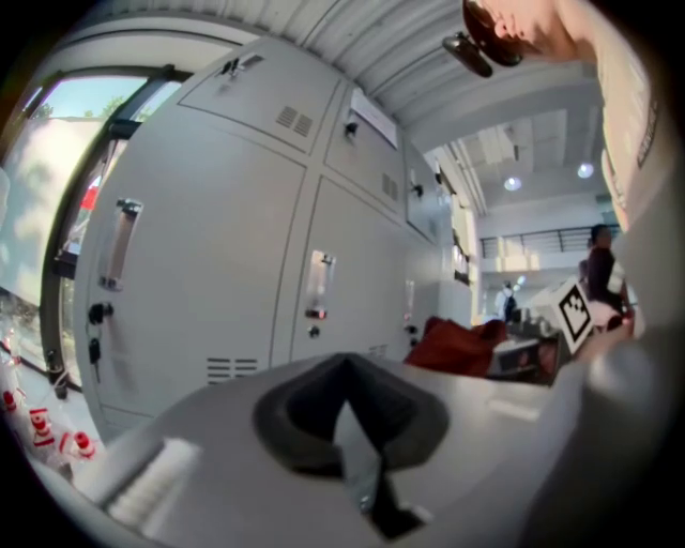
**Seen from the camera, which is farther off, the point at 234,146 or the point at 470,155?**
The point at 470,155 is the more distant one.

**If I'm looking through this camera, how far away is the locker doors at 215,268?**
Somewhere near 171 millimeters.

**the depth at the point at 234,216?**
Maybe 187 millimeters.

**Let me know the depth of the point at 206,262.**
Roughly 164 millimeters from the viewpoint.

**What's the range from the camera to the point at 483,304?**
Roughly 4370 millimeters.

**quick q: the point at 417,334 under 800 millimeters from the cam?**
yes

